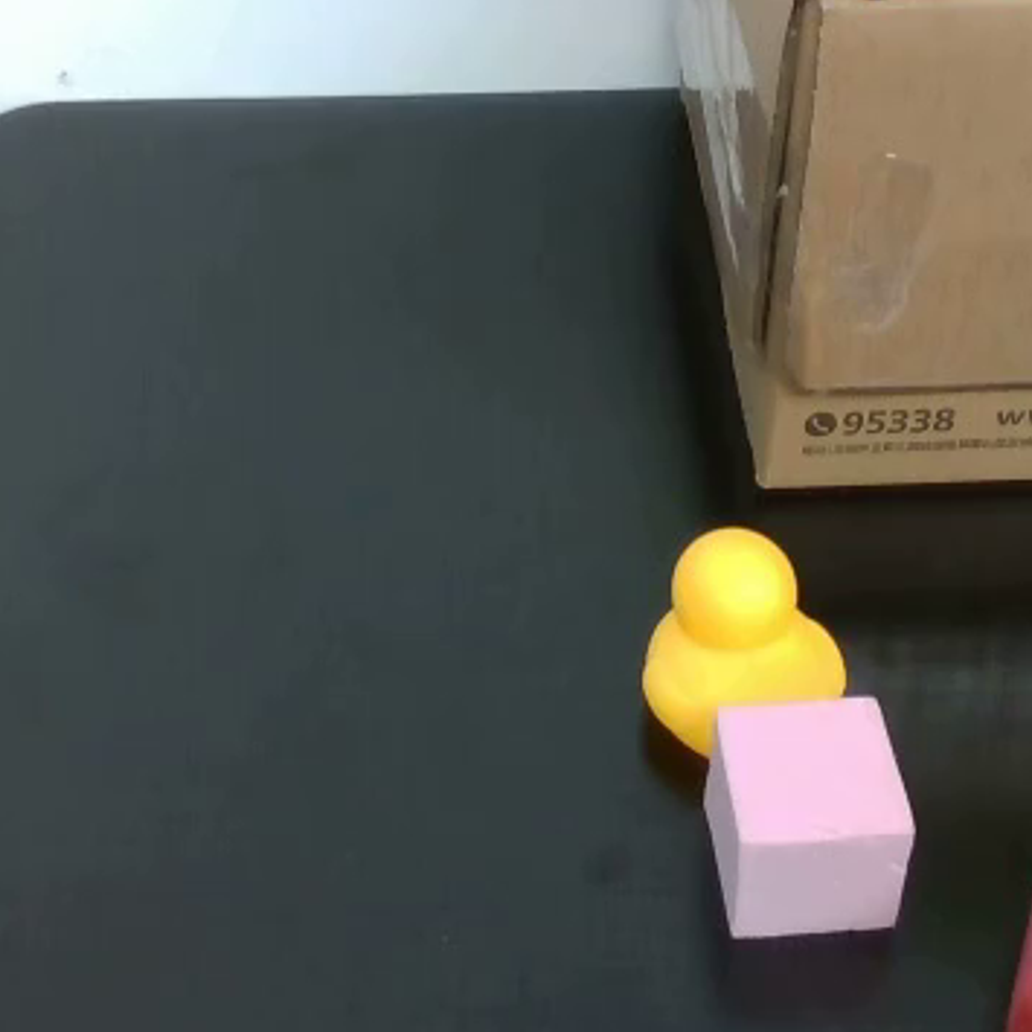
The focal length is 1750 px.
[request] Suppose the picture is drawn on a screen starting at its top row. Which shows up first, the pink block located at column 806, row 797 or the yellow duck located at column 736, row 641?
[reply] the yellow duck
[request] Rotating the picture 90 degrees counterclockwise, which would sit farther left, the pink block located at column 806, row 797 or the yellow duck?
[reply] the yellow duck
